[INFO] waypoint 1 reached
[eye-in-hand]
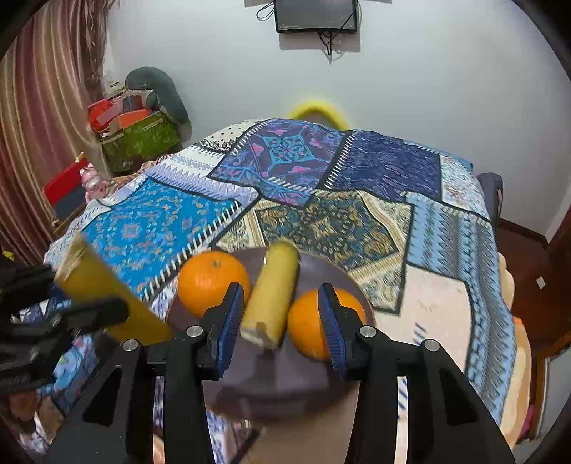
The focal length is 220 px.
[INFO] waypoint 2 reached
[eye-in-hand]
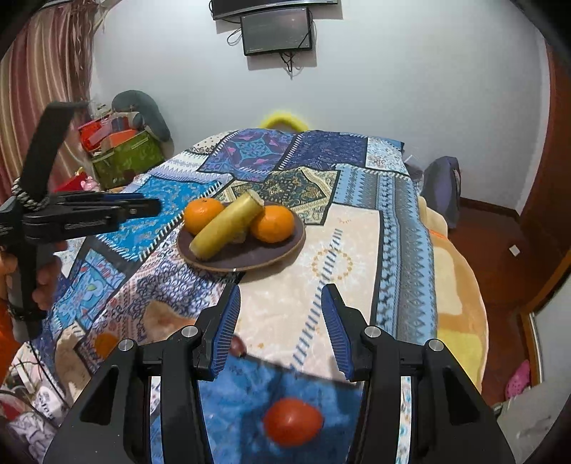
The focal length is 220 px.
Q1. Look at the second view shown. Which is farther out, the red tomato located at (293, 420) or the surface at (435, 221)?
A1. The surface at (435, 221).

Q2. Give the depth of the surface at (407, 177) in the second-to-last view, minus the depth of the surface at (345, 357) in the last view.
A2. 25.8 cm.

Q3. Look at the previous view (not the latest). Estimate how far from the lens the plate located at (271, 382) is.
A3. 15.3 cm.

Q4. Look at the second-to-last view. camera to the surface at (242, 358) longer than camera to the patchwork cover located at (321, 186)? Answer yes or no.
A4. No.

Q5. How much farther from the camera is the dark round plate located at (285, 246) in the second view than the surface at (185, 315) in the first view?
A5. 11.3 cm.

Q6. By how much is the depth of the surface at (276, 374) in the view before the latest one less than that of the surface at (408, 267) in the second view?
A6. 10.0 cm.

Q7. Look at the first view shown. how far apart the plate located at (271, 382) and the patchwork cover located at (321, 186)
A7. 30.4 cm.

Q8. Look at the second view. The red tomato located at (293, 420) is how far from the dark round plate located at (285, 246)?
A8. 22.1 cm.

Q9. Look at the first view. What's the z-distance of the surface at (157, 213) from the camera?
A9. 32.3 cm.

